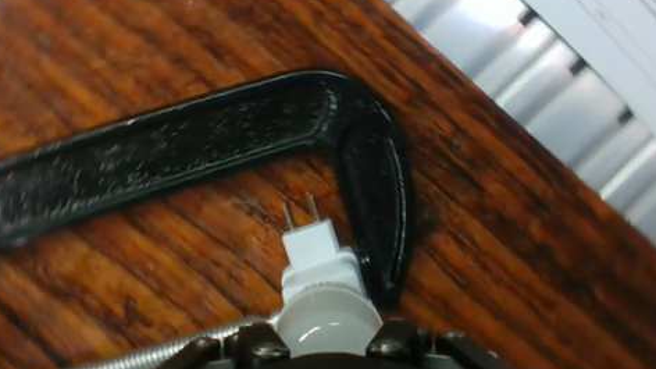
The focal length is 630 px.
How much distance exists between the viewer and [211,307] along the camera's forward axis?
35.5 cm

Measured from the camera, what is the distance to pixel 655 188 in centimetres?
34.9

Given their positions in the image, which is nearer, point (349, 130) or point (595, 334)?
point (349, 130)

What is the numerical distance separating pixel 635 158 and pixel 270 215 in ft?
0.676

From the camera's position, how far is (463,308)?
0.355 metres

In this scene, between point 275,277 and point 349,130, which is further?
point 275,277

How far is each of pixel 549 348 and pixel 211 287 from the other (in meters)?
0.193

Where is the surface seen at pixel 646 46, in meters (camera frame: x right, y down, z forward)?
(0.174, -0.075, 0.338)

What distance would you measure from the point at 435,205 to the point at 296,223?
0.078m

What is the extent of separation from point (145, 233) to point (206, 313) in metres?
0.056

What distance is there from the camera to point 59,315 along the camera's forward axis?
1.168 ft

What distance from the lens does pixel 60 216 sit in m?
0.337

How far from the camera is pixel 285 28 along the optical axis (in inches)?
13.31

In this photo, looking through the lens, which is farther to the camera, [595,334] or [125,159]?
[595,334]

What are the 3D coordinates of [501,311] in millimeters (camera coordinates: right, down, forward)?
(97, 71, 355)

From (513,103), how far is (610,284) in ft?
0.379

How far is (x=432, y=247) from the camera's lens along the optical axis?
13.82 inches

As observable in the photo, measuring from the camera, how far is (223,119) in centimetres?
33.2

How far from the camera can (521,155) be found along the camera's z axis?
1.131ft

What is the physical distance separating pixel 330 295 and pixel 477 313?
14.1cm

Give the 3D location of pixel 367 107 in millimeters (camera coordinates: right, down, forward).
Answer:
(21, -40, 330)
